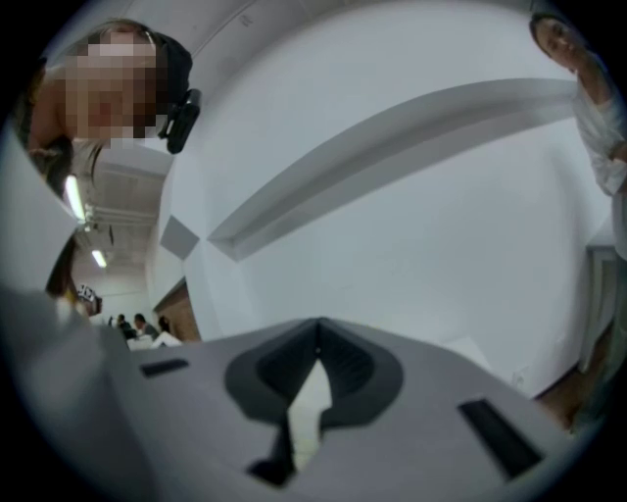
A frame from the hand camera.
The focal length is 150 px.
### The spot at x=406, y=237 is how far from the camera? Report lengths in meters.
0.444 m.

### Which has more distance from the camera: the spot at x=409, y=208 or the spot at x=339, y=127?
The spot at x=409, y=208.

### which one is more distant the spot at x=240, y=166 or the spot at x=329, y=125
The spot at x=240, y=166.

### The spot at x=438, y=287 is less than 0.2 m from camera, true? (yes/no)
No.

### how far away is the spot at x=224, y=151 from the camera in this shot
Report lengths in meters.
0.655 m.

